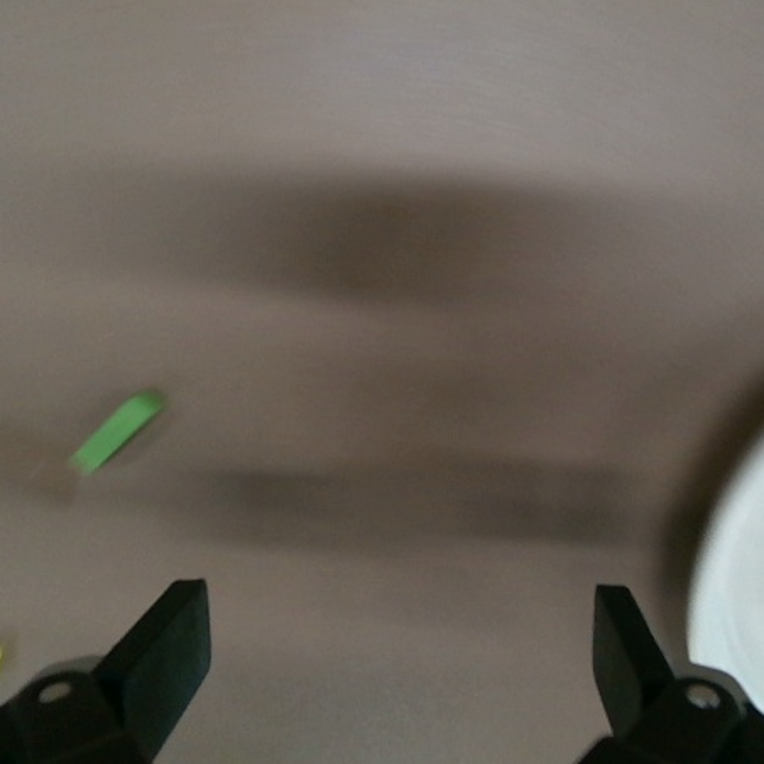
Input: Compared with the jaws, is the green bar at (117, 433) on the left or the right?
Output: Left.
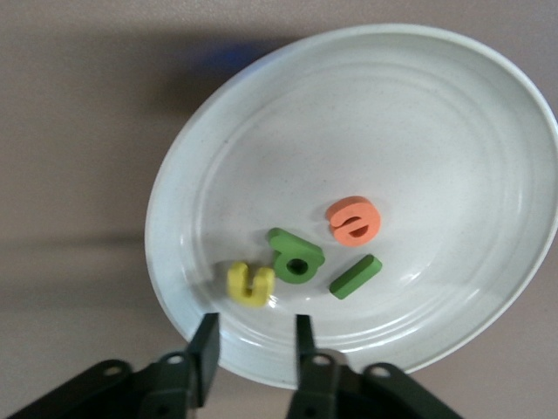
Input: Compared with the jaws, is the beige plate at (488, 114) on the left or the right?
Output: Right.
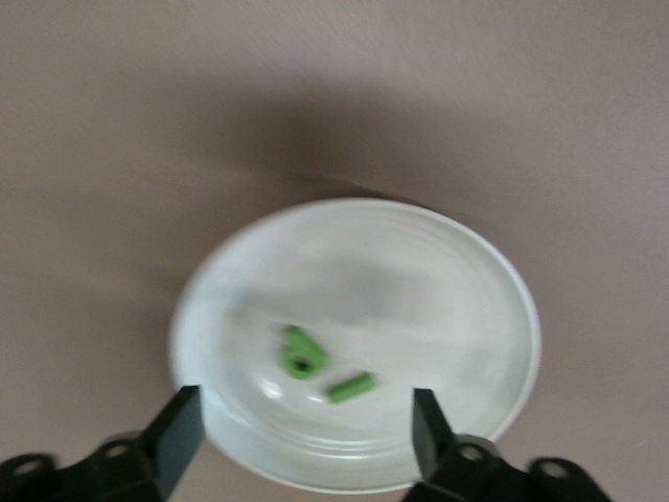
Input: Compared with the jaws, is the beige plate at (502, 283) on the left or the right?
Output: Right.
